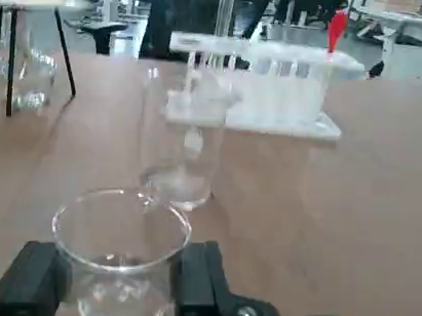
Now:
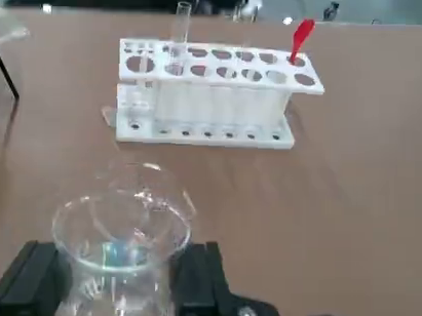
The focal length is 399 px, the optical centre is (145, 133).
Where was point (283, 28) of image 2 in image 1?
hidden
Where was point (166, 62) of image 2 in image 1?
[212, 41]
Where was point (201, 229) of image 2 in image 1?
[249, 178]
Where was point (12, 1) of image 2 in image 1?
hidden
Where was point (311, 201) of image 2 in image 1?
[366, 173]
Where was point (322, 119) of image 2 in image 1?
[369, 127]
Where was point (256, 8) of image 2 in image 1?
hidden
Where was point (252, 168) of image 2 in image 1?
[299, 148]
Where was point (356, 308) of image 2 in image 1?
out of view
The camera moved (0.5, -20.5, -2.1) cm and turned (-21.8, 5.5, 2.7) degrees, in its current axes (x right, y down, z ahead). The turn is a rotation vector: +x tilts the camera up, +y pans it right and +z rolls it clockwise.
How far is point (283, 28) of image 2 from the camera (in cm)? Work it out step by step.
Match in image 1: hidden, so can't triangulate
Depth ≈ 70.0 cm
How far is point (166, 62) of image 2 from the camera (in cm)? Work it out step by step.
Match in image 1: (212, 41)
Lens distortion: small
Corrected for the turn = (212, 41) rotated by (21.8, -5.5, -2.7) degrees = (172, -145)
Parallax in y = -145 - 62 = -207 px
Pixels from centre = -145 - 133 = -278 px
Depth = (focal length · move down - pixels from centre · move ahead) / parallax = (399 · (-20.5) - (-278) · (-2.1)) / (-207) = (-8179.5 - 583.8) / (-207) = -8763.3 / (-207) = 42.3 cm
